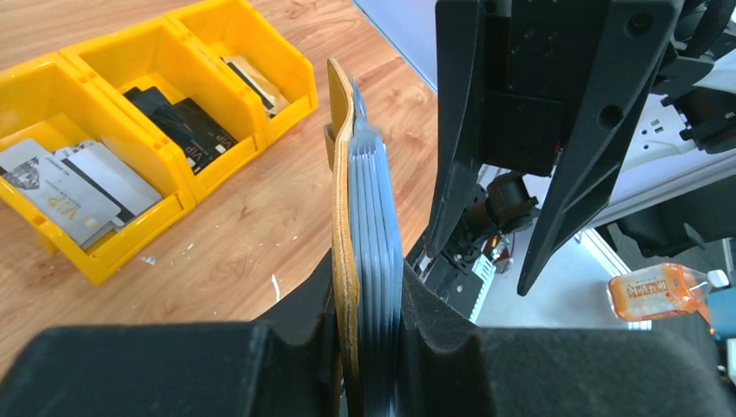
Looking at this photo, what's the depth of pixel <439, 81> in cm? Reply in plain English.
Roughly 17.9 cm.
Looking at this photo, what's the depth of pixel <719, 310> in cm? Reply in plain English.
Roughly 334.2 cm.
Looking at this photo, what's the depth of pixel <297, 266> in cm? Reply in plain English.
Roughly 47.1 cm.
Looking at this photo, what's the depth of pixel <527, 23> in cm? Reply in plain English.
Roughly 16.2 cm.
